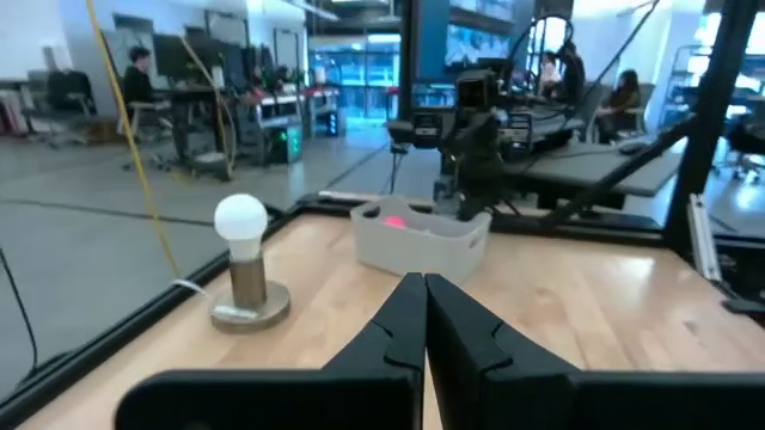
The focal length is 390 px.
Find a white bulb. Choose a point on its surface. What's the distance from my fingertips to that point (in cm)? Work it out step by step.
Where the fingertips would meet: pixel (421, 286), depth ≈ 11.0 cm
White bulb: pixel (240, 210), depth ≈ 43.2 cm
Forward = object depth - fingertip depth = 43.2 - 11.0 = 32.2 cm
Right of the fingertips ≈ -17.2 cm
Down from the fingertips ≈ -2.8 cm
Straight-line distance = sqrt(forward^2 + right^2 + down^2) = sqrt(32.2^2 + (-17.2)^2 + (-2.8)^2) = 36.6 cm
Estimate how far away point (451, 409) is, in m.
0.076
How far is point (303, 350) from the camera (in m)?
0.425
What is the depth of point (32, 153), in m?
5.135
